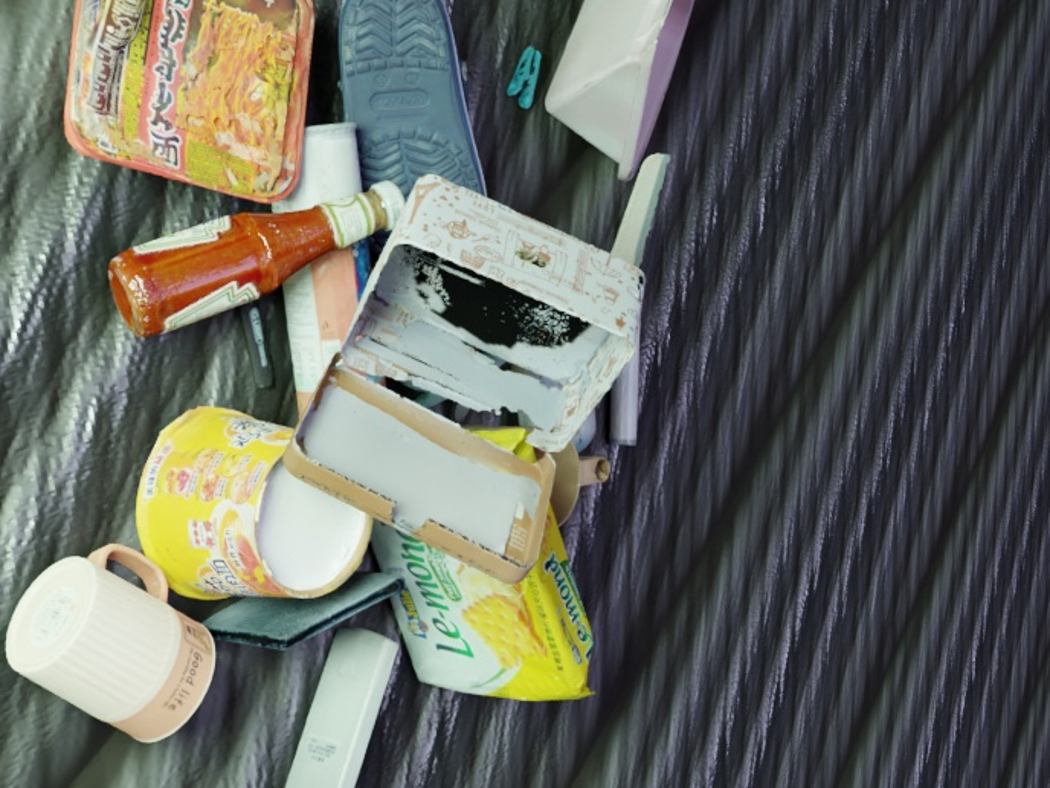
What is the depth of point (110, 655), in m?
0.86
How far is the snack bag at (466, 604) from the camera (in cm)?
109.6
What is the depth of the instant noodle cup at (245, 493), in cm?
96.2
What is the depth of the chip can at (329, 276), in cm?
102.9
